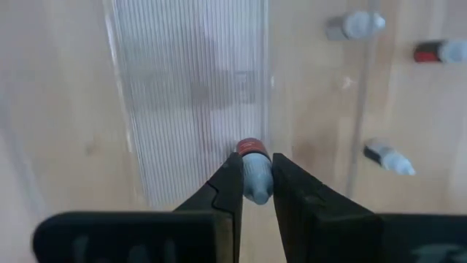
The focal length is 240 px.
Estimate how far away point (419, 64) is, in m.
0.224
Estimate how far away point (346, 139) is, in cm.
23.5
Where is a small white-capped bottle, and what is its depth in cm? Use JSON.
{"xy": [378, 150], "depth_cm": 23.5}
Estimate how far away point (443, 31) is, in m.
0.218
